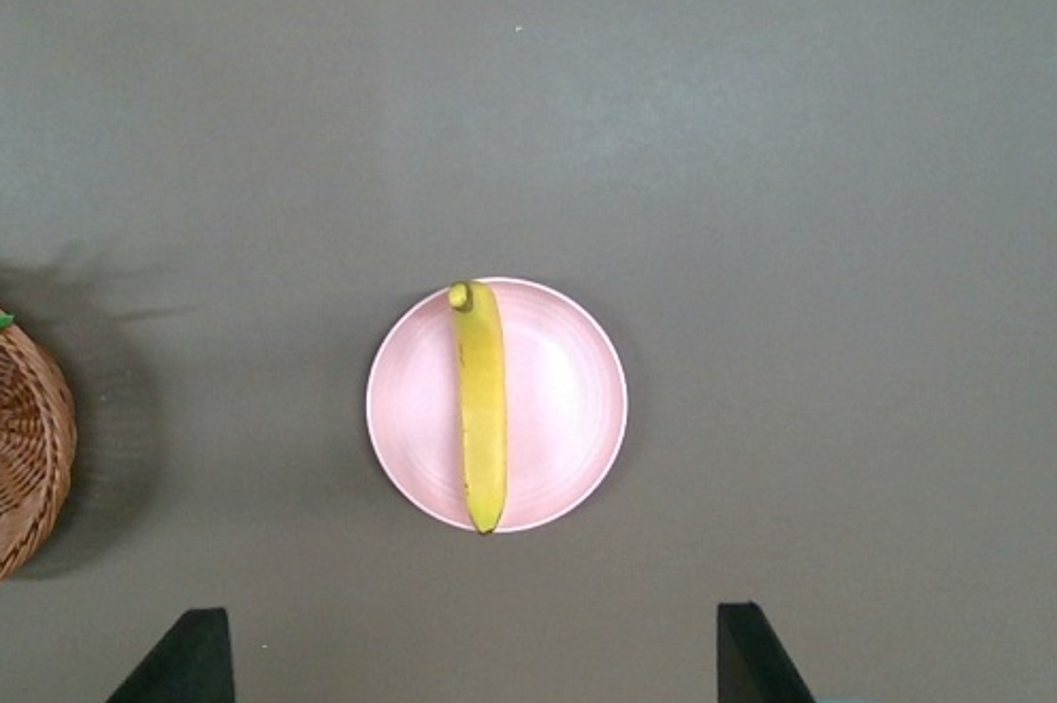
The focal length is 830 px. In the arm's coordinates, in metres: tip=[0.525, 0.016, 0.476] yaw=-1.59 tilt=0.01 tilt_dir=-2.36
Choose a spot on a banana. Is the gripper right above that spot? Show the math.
Banana: pixel (478, 337)
Spot straight below the gripper: (503, 329)
Gap right in the picture ≈ -0.018 m
Gap up in the picture ≈ -0.003 m
Picture right, in the arm's axes = (cos(yaw), sin(yaw)) = (cos(-1.59), sin(-1.59)) = (-0.019, -1.000)
Picture up, in the arm's axes = (-sin(yaw), cos(yaw)) = (1.000, -0.019)
Move = gap right × picture right + gap up × picture up = -0.018 × (-0.019, -1.000) + (-0.003) × (1.000, -0.019) = (-0.003, 0.018) m
Goal = tip + move = (0.525, 0.016) + (-0.003, 0.018) = (0.522, 0.034) m
Distance to move = √((-0.003)² + 0.018²) = 0.018 m
Lined up (within 0.02 m)? 0.018 < 0.02, so yes
